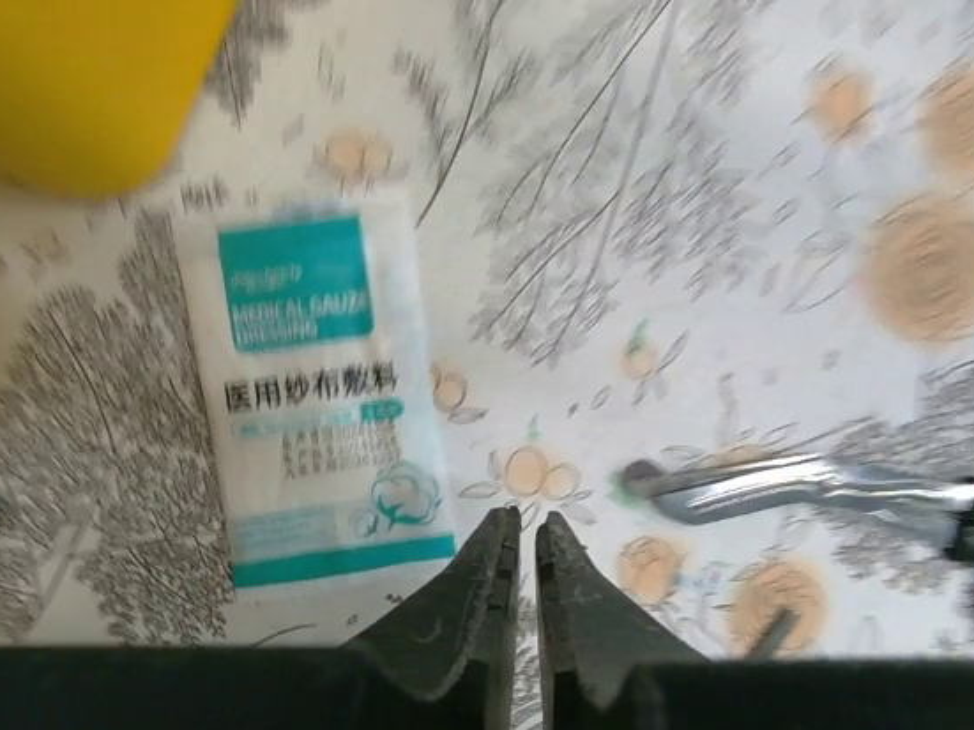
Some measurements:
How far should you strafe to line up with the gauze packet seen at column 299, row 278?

5.9 centimetres left

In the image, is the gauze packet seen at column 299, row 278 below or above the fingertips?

above

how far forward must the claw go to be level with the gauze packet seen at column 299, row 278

about 7.4 centimetres

